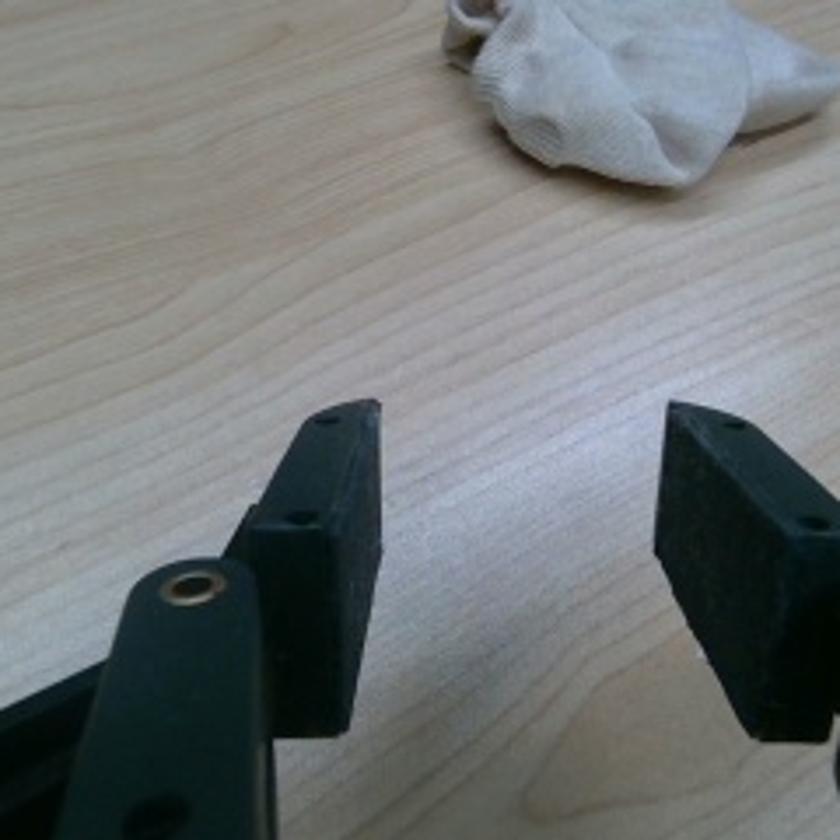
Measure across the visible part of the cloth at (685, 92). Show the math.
True span ≈ 9.9 cm
Opposite edges: (477, 92), (834, 92)
Span in the image = 834 - 477 = 357 px
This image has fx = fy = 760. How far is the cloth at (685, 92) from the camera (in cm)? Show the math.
Depth = focal length · true span / span in the image = 760 · 9.9 / 357 = 21.1 cm
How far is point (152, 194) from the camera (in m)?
0.194
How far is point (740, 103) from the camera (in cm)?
18.8
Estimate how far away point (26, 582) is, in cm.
13.7
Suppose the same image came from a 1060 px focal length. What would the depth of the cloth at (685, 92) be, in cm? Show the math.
Depth = focal length · true span / span in the image = 1060 · 9.9 / 357 = 29.4 cm
